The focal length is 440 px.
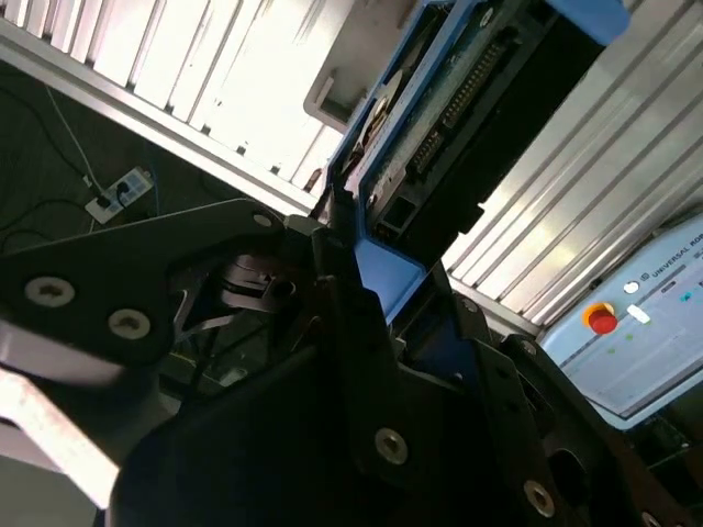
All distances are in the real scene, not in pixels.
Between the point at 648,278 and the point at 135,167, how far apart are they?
4.313 feet

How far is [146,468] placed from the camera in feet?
0.176

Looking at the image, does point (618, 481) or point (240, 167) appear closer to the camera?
point (618, 481)

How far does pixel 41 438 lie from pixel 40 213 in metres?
1.642

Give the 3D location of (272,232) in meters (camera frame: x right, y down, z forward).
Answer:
(-0.019, -0.007, 0.106)

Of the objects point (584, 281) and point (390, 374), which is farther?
point (584, 281)

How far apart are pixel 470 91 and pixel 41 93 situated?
147.3cm

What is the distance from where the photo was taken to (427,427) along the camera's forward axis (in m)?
0.079

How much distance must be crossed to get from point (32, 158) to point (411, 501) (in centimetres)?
160.1

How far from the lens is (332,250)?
11.0 cm

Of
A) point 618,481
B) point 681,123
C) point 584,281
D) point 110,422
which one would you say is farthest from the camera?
point 584,281

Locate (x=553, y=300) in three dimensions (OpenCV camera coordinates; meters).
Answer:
(0.259, 0.049, 0.552)

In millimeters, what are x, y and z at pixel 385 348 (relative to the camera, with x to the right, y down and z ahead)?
(7, 16, 82)

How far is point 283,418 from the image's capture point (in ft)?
0.223

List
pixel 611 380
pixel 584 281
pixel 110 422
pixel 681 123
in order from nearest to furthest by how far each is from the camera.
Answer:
1. pixel 110 422
2. pixel 681 123
3. pixel 584 281
4. pixel 611 380

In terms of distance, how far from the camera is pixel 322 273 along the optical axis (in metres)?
0.100

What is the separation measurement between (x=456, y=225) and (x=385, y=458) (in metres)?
0.070

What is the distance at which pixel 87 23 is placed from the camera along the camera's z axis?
394 millimetres

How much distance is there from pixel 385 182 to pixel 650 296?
0.518 metres

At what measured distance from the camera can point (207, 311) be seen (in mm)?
103

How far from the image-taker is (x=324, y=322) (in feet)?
0.284

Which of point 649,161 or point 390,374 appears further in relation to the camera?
point 649,161

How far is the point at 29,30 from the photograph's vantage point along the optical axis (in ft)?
1.300
